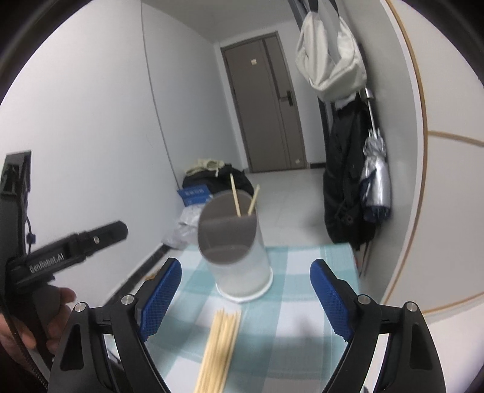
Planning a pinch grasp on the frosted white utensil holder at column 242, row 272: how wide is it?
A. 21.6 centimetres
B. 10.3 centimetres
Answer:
B
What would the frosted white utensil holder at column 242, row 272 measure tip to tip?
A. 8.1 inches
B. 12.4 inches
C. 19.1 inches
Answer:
A
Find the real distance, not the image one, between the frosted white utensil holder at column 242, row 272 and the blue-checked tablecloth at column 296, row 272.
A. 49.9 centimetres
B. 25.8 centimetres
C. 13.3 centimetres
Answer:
C
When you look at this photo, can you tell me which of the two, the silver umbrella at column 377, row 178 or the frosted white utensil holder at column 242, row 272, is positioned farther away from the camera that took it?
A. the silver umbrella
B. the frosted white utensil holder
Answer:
A
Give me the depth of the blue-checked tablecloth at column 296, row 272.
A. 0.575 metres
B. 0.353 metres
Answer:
B
